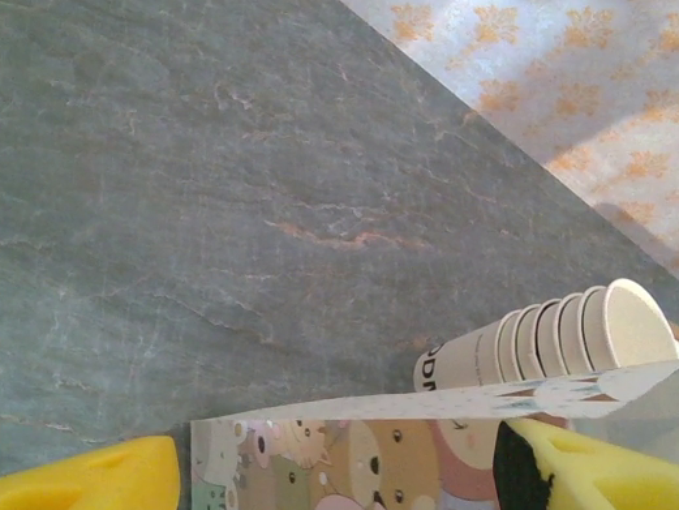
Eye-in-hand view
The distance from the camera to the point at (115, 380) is 33.7 cm.
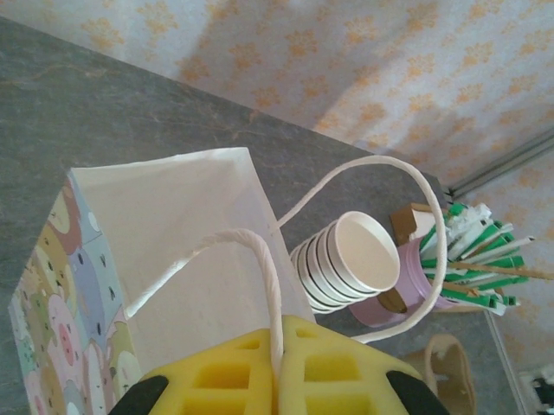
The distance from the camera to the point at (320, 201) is 64.1 cm.
